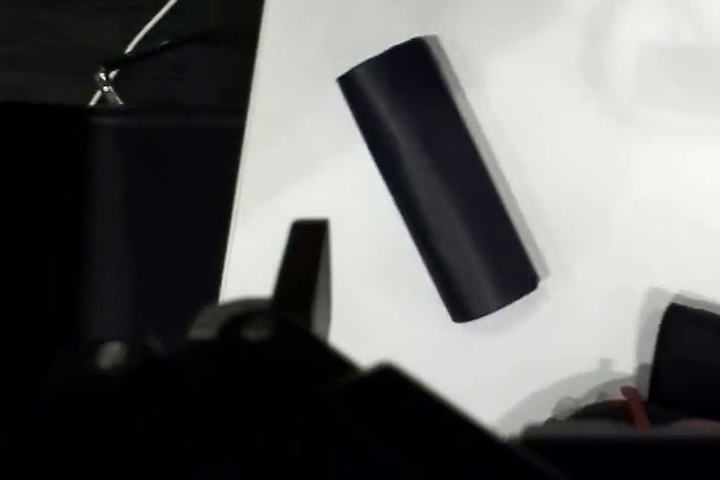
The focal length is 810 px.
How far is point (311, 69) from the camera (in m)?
0.51
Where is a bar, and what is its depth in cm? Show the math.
Position in the image: (441, 183)
Edge pixels: (383, 52), (504, 306)
Size in the image = sqrt((504 - 383)**2 + (306 - 52)**2) = 281 px
Actual size ~ 16.7 cm
Depth = focal length * actual size / size in the image = 810 * 16.7 / 281 = 48.1 cm
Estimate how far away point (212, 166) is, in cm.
75.0
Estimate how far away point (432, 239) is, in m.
0.48
